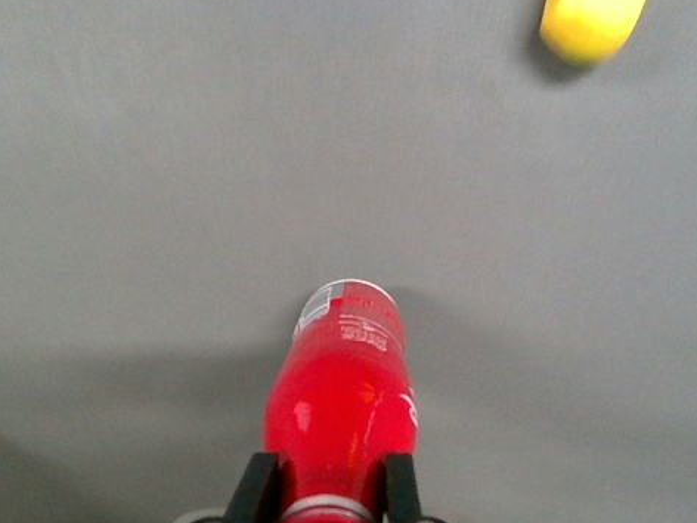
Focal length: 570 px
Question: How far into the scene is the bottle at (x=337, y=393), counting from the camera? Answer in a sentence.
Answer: The distance between the lens and the bottle at (x=337, y=393) is 0.155 m.

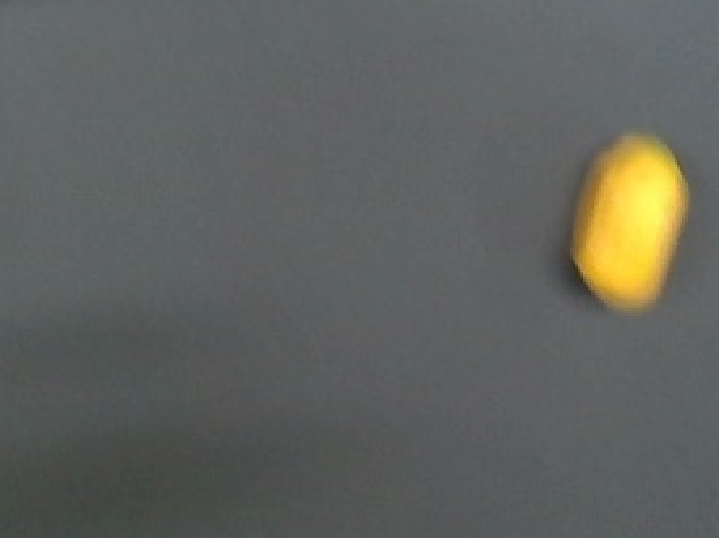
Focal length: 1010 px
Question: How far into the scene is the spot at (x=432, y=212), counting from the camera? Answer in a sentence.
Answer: The distance between the lens and the spot at (x=432, y=212) is 0.539 m.

